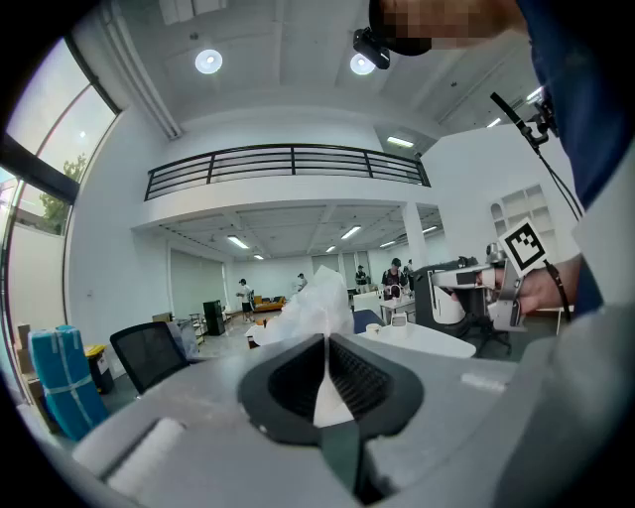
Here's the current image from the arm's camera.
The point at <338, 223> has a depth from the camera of 13.1 feet.
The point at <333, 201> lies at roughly 8.0 feet from the camera.
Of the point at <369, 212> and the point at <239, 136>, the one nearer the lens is the point at <239, 136>.
